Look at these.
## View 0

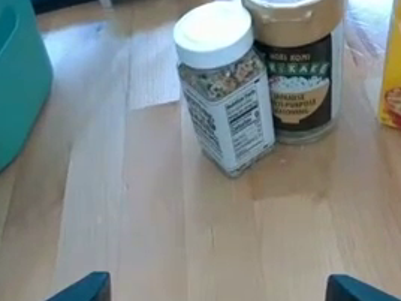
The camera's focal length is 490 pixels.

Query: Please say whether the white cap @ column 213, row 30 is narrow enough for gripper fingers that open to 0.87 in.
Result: No
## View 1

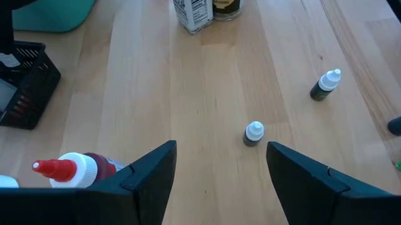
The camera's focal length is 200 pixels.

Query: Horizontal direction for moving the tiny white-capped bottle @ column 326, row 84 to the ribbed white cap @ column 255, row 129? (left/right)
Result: left
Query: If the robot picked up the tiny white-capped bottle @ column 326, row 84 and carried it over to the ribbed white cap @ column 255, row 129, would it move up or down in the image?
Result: down
